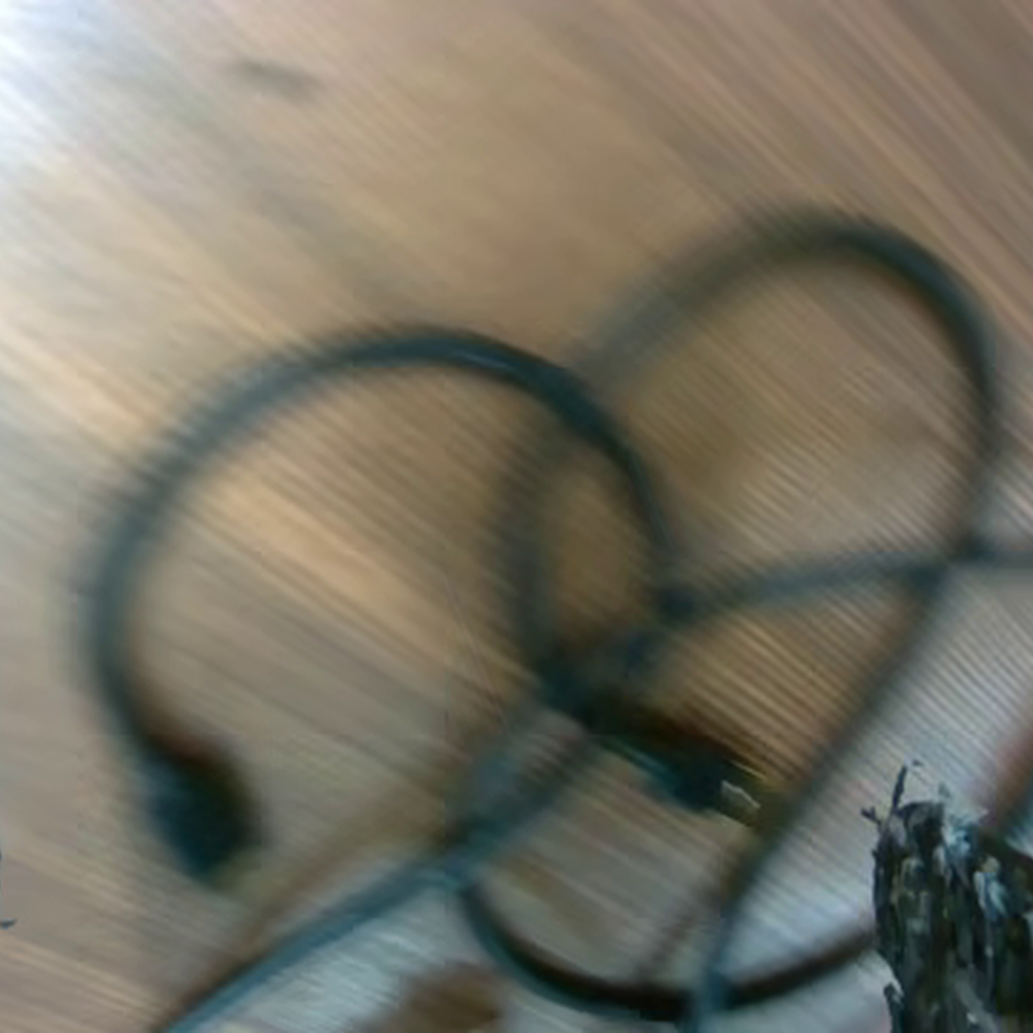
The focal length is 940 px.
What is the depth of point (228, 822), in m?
0.177
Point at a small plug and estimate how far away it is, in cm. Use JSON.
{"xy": [205, 819], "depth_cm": 17.6}
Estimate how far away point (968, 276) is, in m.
0.174
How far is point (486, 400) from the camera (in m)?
0.163
